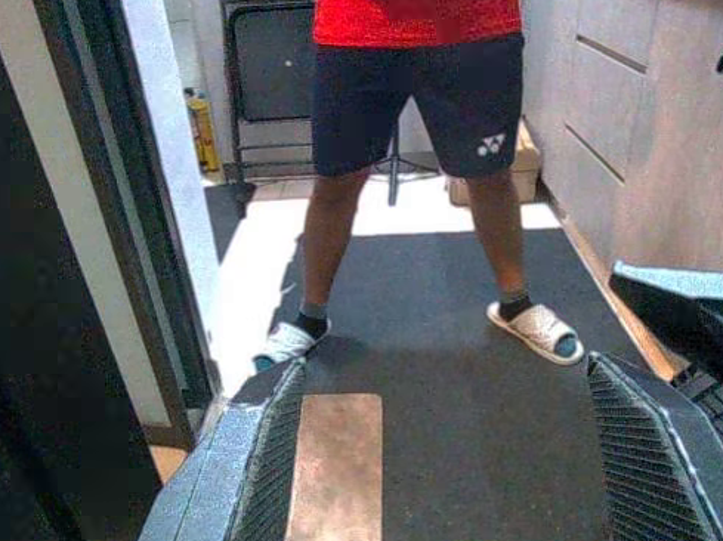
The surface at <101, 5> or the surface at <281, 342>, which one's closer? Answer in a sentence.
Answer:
It's the surface at <101, 5>.
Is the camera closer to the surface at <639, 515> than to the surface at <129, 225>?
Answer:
yes
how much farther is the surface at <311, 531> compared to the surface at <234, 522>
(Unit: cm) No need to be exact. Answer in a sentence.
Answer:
The surface at <311, 531> is farther by 94 centimetres.
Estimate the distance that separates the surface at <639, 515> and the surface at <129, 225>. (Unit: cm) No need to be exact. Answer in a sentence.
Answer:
It's about 105 centimetres.
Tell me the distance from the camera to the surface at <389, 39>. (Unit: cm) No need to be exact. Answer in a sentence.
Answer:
The camera is 107 centimetres from the surface at <389, 39>.
